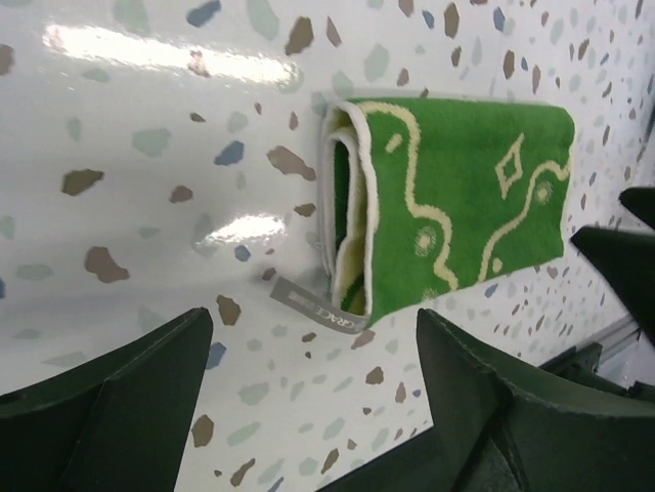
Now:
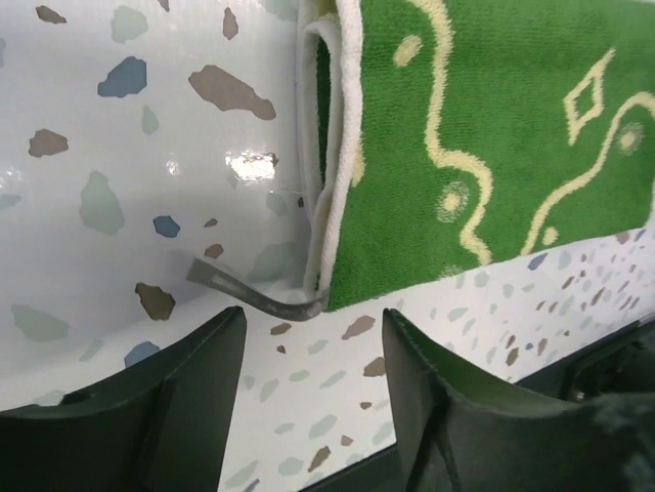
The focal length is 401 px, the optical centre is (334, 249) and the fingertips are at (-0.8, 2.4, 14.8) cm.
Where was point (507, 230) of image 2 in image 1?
[466, 261]
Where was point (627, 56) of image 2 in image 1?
[533, 138]
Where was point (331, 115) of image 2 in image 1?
[351, 187]
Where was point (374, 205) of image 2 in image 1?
[377, 246]
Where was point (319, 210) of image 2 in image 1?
[346, 250]
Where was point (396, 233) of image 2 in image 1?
[390, 265]
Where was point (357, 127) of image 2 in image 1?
[375, 193]
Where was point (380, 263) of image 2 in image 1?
[383, 289]
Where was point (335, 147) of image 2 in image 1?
[357, 207]
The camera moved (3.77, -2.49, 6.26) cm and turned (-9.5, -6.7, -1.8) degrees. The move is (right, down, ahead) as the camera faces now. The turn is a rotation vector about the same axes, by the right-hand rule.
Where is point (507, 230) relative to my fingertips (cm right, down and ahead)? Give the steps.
Match in image 1: (466, 261)
Lens distortion: small
Without the rotation = (466, 261) rotated by (9.5, 6.7, 1.8) degrees = (522, 198)
Parallax in y = 198 - 230 = -32 px
Pixels from centre = 198 - 249 = -51 px
Depth = (focal length * move down - pixels from centre * move ahead) / parallax = (401 * (-2.49) - (-51) * 6.26) / (-32) = (-998.49 - (-319.26)) / (-32) = -679.23 / (-32) = 21.2 cm
Right of the camera = (x - centre x) * depth / focal length = (507 - 334) * 21.2 / 401 = 9.1 cm
Down from the camera = (y - centre y) * depth / focal length = (230 - 249) * 21.2 / 401 = -1.0 cm
From the fingertips = (right, down, depth) - fingertips = (9.1, -1.0, 21.2) - (-0.8, 2.4, 14.8) = (9.9, -3.4, 6.4) cm
Between the fingers? no
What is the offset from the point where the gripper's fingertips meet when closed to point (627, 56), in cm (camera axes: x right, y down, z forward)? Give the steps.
Match in image 1: (533, 138)
Lens distortion: small, but the parallax is too slight for a reliable depth
Estimated depth ≈ 20.2 cm
Right of the camera ≈ 15.0 cm
Down from the camera ≈ -9.8 cm
From the fingertips = (right, down, depth) - fingertips = (15.0, -9.8, 20.2) - (-0.8, 2.4, 14.8) = (15.8, -12.2, 5.4) cm
Between the fingers? no
